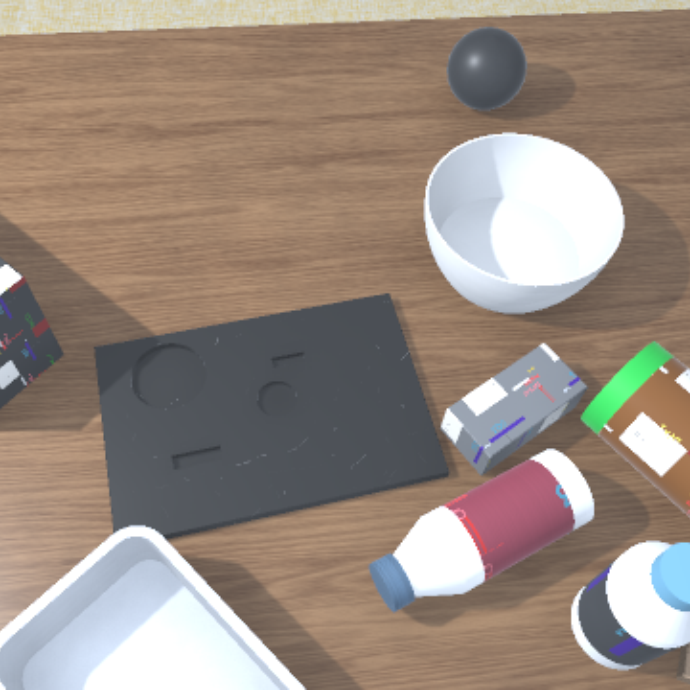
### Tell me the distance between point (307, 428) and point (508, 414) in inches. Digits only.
5.2

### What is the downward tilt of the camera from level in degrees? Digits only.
59

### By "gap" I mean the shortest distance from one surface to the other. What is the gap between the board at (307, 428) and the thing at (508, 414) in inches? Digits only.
0.2

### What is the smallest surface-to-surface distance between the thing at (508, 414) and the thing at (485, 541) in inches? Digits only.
0.4

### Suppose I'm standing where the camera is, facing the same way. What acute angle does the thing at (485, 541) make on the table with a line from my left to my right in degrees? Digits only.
29

